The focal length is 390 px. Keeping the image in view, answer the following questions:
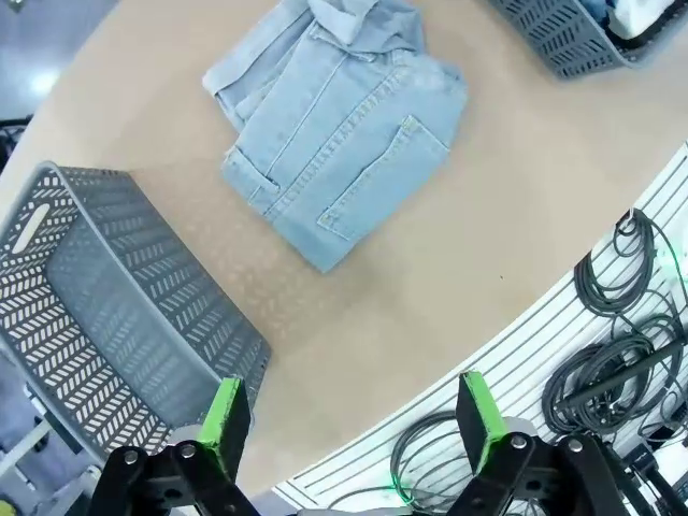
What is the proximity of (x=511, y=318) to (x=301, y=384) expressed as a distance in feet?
0.820

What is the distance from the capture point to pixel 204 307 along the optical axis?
0.355 meters

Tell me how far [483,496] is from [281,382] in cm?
38.3

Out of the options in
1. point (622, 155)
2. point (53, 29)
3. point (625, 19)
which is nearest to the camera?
point (625, 19)

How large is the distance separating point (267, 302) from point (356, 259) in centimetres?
10.7

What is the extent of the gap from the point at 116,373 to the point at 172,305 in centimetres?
22.8

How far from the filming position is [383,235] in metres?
0.389

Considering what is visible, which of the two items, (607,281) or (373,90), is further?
(607,281)

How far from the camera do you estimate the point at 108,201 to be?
1.030 ft

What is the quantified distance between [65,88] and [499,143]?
518 mm

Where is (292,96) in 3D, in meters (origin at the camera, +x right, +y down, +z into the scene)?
(-0.041, -0.139, 0.310)

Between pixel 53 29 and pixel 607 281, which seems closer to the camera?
pixel 607 281

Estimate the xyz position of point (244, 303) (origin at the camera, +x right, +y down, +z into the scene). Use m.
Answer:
(-0.106, 0.048, 0.413)

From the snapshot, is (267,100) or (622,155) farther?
(622,155)

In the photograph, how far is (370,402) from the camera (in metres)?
0.433

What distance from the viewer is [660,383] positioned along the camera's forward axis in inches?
22.03

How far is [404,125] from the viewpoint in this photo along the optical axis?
1.021 feet

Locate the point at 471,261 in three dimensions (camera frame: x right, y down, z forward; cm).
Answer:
(13.6, 0.2, 39.1)

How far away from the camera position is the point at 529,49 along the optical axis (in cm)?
33.6

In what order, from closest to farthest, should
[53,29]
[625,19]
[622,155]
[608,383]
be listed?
[625,19] → [622,155] → [608,383] → [53,29]

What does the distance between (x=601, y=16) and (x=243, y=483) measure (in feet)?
2.268

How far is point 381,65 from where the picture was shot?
301 millimetres

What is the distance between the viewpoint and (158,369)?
0.435 metres
